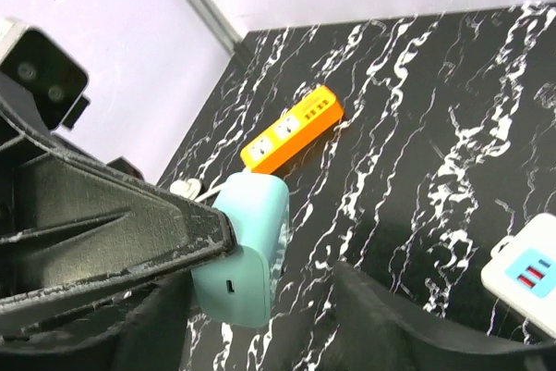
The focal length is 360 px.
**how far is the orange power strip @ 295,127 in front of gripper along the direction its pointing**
35.7 centimetres

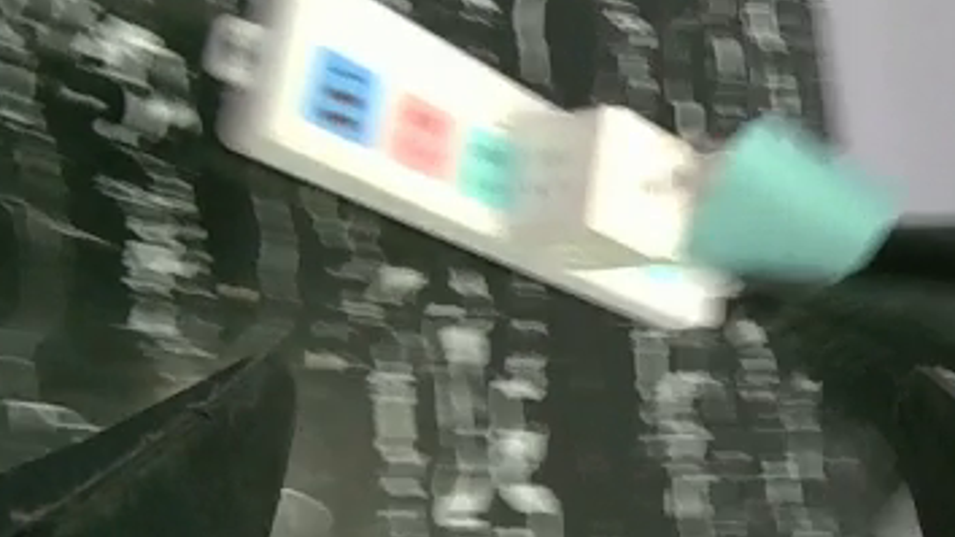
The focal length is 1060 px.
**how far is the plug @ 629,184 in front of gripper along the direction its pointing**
24.4 centimetres

